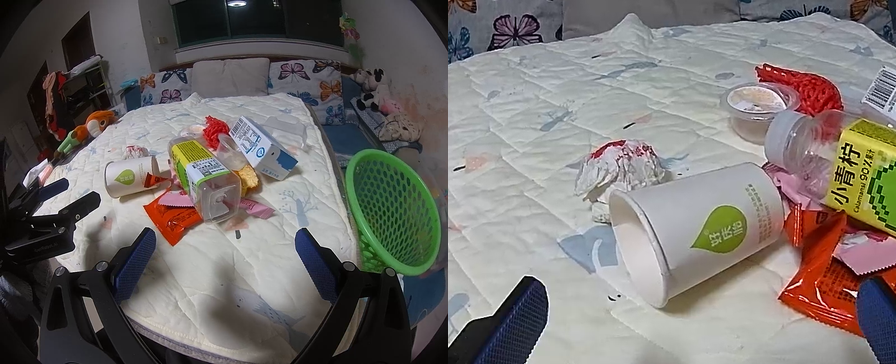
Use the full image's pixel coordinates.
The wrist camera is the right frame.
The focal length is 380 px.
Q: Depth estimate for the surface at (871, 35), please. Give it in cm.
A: 53.8 cm
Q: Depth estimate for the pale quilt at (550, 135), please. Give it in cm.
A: 37.3 cm
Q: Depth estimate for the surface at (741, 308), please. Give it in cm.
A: 20.4 cm
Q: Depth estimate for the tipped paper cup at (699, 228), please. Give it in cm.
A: 18.2 cm
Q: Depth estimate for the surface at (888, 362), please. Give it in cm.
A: 8.0 cm
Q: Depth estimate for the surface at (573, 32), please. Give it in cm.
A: 116.8 cm
